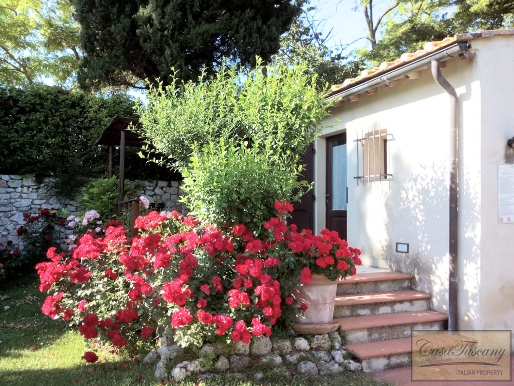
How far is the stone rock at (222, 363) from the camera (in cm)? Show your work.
Endpoints: (222, 355), (222, 371)
Physical span ≈ 14.2 cm
Span in pixels = 371 − 355 = 16 px
Focal length ≈ 430 px
Distance = focal length × physical span ÷ span in pixels = 430 × 14.2 ÷ 16 = 381.6 cm
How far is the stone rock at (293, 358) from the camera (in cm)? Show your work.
Endpoints: (284, 359), (305, 356)
Physical span ≈ 18.5 cm
Span in pixels = √((305 − 284)² + (359 − 356)²) = 21 px
Distance = focal length × physical span ÷ span in pixels = 430 × 18.5 ÷ 21 = 378.8 cm
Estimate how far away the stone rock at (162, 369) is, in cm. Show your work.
Endpoints: (160, 359), (162, 379)
Physical span ≈ 17.4 cm
Span in pixels = √((162 − 160)² + (379 − 359)²) = 20 px
Distance = focal length × physical span ÷ span in pixels = 430 × 17.4 ÷ 20 = 374.1 cm
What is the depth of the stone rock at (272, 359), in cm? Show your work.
Endpoints: (260, 357), (283, 362)
Physical span ≈ 20.0 cm
Span in pixels = √((283 − 260)² + (362 − 357)²) = 24 px
Distance = focal length × physical span ÷ span in pixels = 430 × 20.0 ÷ 24 = 358.3 cm
